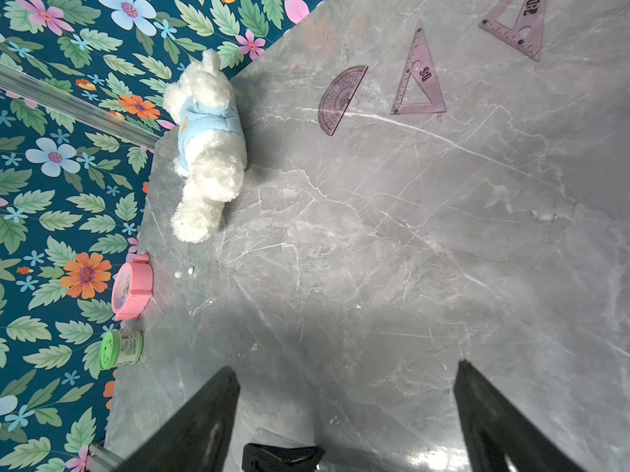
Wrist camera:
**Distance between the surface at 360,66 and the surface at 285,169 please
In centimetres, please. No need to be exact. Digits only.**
17

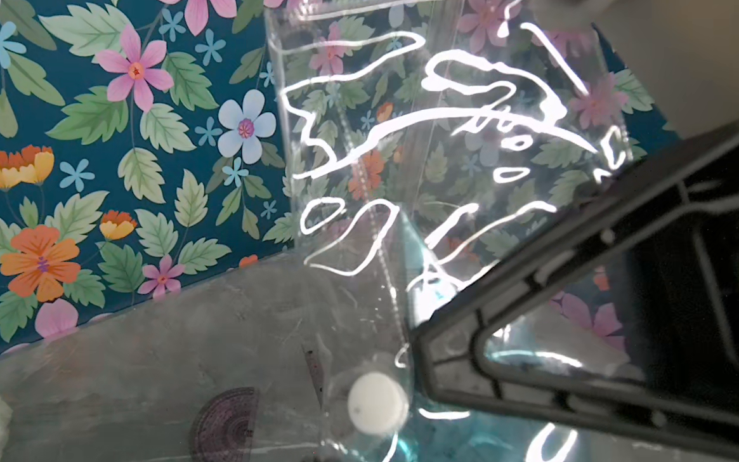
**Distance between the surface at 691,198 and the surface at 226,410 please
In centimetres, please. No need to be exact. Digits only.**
41

